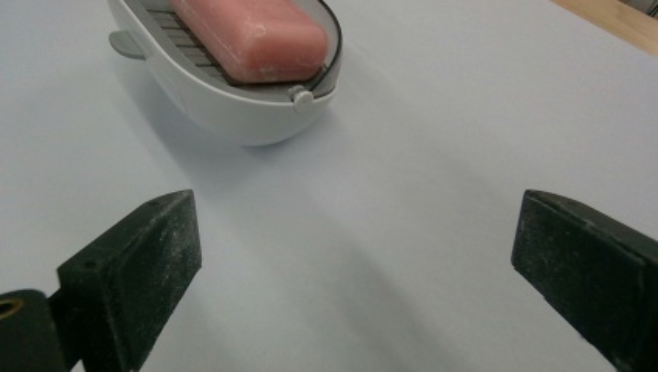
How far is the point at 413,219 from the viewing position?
167 mm

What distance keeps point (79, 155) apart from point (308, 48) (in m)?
0.136

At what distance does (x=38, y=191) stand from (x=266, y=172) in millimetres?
116

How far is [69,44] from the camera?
0.737 feet

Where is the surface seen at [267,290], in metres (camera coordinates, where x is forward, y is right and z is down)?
(0.149, -0.027, 0.047)

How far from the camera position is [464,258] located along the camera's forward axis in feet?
0.519

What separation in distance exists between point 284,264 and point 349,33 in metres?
0.168

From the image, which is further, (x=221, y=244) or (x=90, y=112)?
(x=90, y=112)

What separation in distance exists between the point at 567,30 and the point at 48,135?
1.133ft

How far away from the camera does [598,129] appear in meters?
0.199

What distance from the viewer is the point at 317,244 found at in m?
0.160

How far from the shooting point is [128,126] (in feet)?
0.629

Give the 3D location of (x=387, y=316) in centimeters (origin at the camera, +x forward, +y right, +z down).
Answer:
(14.5, 2.5, 5.7)

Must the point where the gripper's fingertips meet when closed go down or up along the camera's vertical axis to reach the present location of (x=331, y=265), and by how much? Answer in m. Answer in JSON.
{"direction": "down", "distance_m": 0.030}

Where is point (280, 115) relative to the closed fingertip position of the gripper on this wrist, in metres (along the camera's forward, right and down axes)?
(0.032, -0.029, -0.037)

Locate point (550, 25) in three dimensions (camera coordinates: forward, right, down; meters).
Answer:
(0.245, 0.163, -0.118)

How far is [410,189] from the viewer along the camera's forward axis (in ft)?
0.576

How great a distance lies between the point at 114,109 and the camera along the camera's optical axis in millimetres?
198

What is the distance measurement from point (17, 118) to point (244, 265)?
0.164 metres

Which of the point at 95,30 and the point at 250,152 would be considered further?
the point at 95,30

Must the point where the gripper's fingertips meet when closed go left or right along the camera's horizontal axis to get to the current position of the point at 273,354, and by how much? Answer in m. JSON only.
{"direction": "left", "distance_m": 0.031}

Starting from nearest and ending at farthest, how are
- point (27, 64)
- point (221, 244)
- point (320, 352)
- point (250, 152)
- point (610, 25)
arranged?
point (320, 352) < point (221, 244) < point (250, 152) < point (27, 64) < point (610, 25)

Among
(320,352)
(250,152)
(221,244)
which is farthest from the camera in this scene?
(250,152)

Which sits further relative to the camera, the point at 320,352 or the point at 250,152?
the point at 250,152

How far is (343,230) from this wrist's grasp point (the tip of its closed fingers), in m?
0.054

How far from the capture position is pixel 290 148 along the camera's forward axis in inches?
7.35

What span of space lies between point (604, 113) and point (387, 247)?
16.5 centimetres
